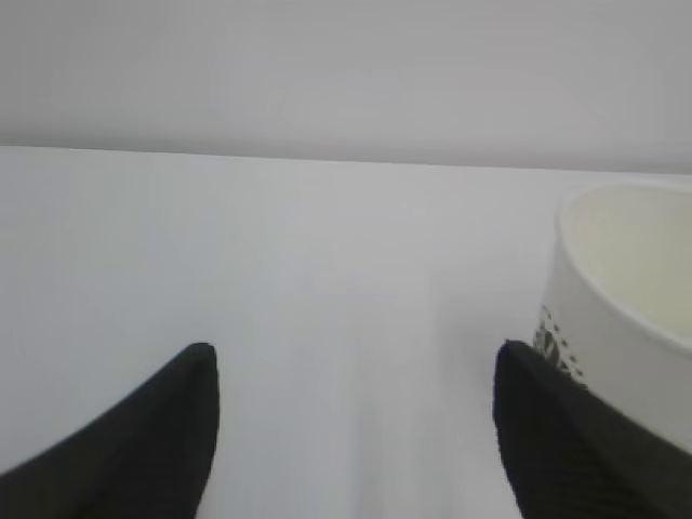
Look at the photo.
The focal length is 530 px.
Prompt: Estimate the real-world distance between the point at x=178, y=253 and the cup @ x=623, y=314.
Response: 10.3 in

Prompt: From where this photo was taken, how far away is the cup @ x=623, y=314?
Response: 6.0 in

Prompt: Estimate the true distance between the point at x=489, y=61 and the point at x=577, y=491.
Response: 13.9 in

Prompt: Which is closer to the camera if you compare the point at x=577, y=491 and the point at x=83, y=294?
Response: the point at x=577, y=491

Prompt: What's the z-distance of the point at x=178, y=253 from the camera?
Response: 13.3 in

